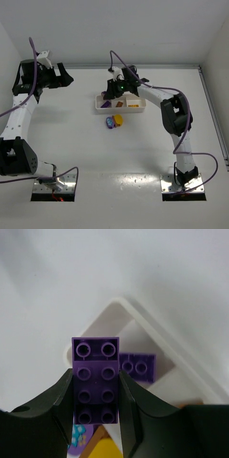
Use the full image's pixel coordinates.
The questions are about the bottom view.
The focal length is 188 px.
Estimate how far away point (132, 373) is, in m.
0.209
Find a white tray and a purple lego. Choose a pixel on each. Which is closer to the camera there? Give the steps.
White tray: pixel (153, 331), depth: about 16.8 cm
Purple lego: pixel (95, 357), depth: about 13.1 cm
Comparison: 13.1 < 16.8
Closer to the camera: purple lego
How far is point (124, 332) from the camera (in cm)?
24.0
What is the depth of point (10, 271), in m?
0.370
